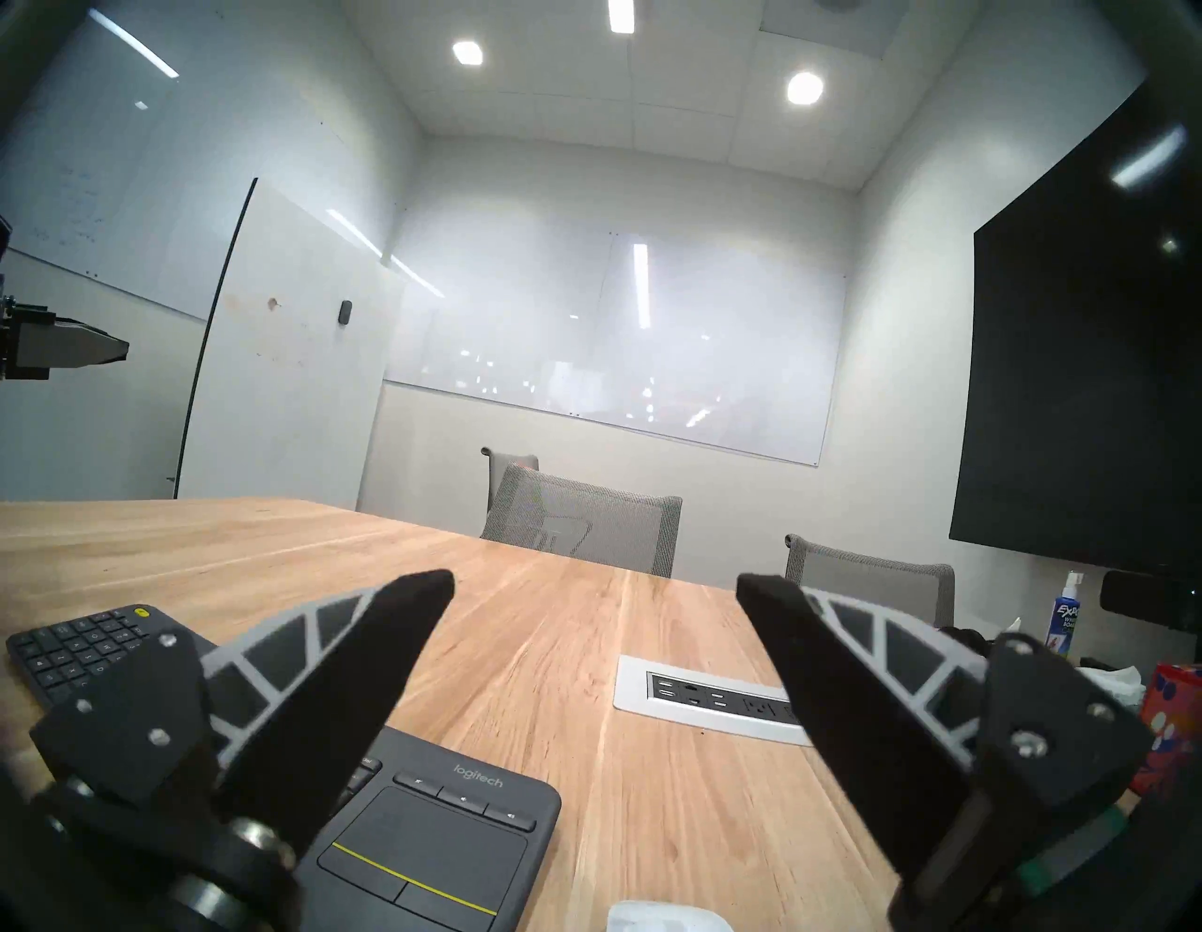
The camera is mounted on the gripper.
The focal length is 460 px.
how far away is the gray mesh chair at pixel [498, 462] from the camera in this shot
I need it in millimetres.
1813

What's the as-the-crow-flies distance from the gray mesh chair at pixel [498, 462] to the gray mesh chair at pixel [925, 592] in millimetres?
1463

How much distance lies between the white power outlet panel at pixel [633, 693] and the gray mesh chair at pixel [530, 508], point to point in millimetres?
735

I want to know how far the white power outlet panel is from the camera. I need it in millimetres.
406

